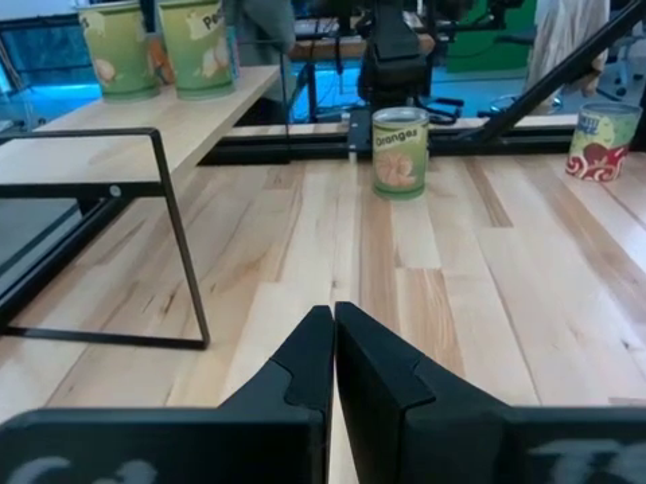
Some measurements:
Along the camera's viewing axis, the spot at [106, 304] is 0.403 m out.
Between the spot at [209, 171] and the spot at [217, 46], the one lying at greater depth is the spot at [209, 171].
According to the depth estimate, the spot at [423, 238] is 0.479 m from the camera.
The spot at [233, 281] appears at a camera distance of 0.427 m.
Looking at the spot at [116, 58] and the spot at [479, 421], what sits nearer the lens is the spot at [479, 421].
